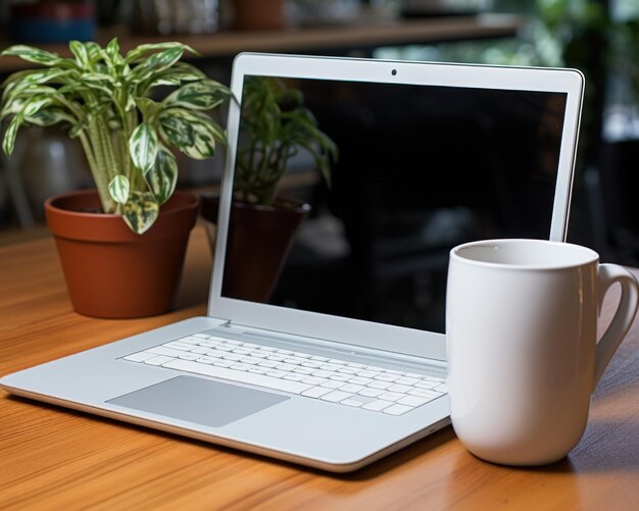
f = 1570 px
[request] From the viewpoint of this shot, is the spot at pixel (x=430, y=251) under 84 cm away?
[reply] No
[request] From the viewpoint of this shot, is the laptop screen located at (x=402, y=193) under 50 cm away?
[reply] No
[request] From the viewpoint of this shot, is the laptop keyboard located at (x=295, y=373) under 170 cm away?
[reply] Yes
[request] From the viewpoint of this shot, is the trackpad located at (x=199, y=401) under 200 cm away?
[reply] Yes
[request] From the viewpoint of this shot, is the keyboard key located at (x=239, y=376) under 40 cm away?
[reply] No
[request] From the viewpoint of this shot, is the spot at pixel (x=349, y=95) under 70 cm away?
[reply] No
